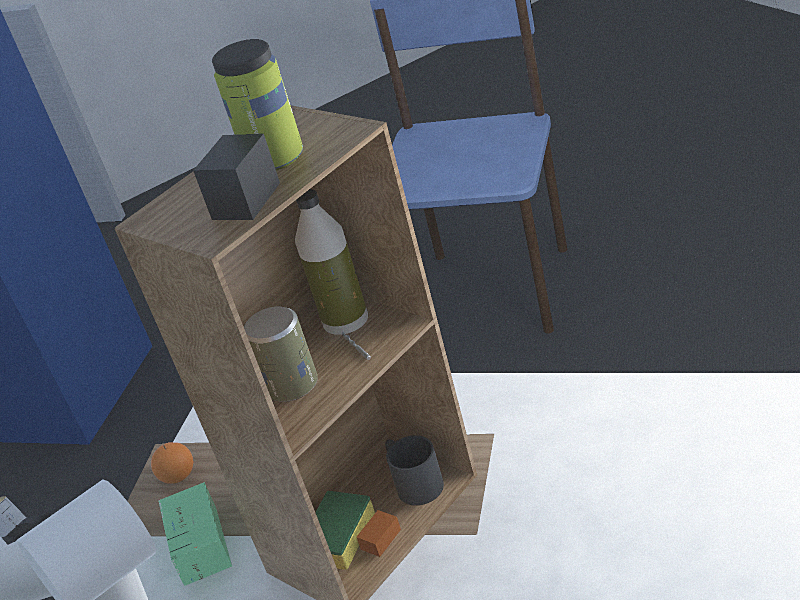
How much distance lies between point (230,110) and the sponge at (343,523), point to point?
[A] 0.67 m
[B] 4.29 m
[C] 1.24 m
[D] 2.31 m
A
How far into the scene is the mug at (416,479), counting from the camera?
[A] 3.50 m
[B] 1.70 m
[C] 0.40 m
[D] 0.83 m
B
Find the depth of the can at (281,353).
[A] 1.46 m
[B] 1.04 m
A
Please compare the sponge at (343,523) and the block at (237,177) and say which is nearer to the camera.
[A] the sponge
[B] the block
B
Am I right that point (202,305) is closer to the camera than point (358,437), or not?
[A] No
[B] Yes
B
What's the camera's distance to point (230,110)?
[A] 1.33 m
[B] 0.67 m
A
